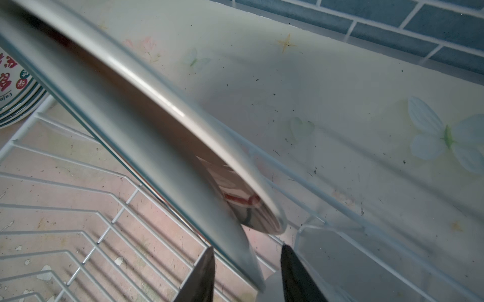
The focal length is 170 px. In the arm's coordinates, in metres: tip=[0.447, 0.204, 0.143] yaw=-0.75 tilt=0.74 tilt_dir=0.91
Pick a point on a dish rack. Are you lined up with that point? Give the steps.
Dish rack: pixel (101, 259)
Going straight down, the gripper lands at: (244, 255)
Error right in the picture ≈ -0.198 m
Error up in the picture ≈ -0.035 m
Picture right, in the arm's axes = (cos(yaw), sin(yaw)) = (cos(-0.75), sin(-0.75)) = (0.732, -0.682)
Picture up, in the arm's axes = (-sin(yaw), cos(yaw)) = (0.682, 0.732)
Move = error right × picture right + error up × picture up = -0.198 × (0.732, -0.682) + (-0.035) × (0.682, 0.732) = (-0.169, 0.109) m
Goal = tip + move = (0.447, 0.204) + (-0.169, 0.109) = (0.278, 0.313) m
Length of the move = √((-0.169)² + 0.109²) = 0.201 m
Lined up (within 0.02 m)? 0.201 ≥ 0.02, so no
